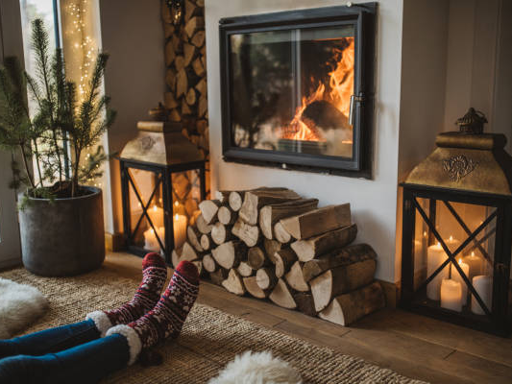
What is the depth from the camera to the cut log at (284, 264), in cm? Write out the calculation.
Edge pixels: (282, 248), (282, 276)
Actual span across the view ≈ 12.3 cm
Span in pixels = 276 − 248 = 28 px
Focal length ≈ 540 px
Depth = focal length × actual span ÷ span in pixels = 540 × 12.3 ÷ 28 = 237.2 cm
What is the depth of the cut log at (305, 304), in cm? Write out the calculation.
Edge pixels: (307, 292), (308, 315)
Actual span across the view ≈ 10.0 cm
Span in pixels = √((308 − 307)² + (315 − 292)²) = 23 px
Depth = focal length × actual span ÷ span in pixels = 540 × 10.0 ÷ 23 = 234.8 cm
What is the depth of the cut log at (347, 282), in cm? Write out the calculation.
Edge pixels: (312, 297), (376, 261)
Actual span across the view ≈ 30.7 cm
Span in pixels = √((376 − 312)² + (297 − 261)²) = 73 px
Depth = focal length × actual span ÷ span in pixels = 540 × 30.7 ÷ 73 = 227.1 cm
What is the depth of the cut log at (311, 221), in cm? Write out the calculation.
Edge pixels: (285, 231), (351, 209)
Actual span across the view ≈ 29.5 cm
Span in pixels = √((351 − 285)² + (231 − 209)²) = 70 px
Depth = focal length × actual span ÷ span in pixels = 540 × 29.5 ÷ 70 = 227.6 cm
